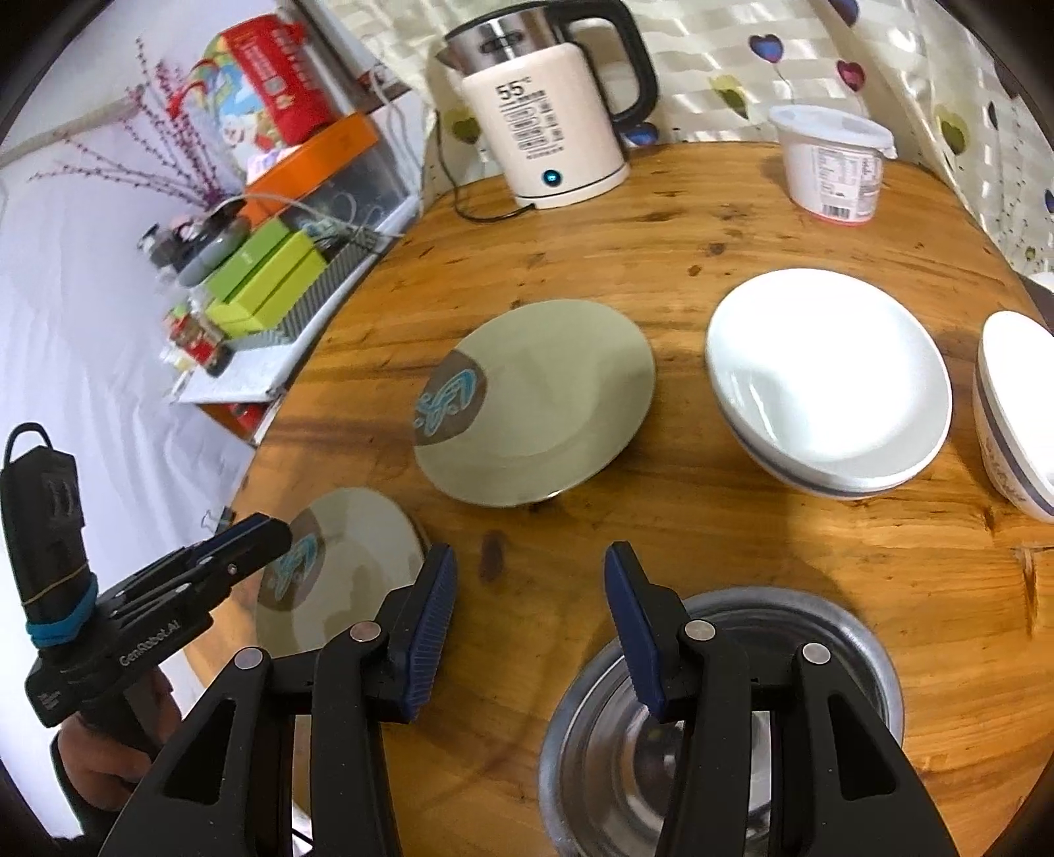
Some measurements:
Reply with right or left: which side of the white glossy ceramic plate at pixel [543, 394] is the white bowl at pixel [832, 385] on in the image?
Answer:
right
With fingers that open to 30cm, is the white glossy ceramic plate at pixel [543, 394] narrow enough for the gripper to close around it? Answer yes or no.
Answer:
yes
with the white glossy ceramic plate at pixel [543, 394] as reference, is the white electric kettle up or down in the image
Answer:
up
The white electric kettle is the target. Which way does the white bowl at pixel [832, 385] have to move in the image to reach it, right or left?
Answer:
left
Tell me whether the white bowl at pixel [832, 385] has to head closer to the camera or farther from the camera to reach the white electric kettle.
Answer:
farther
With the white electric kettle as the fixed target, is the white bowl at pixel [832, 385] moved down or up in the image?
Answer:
up
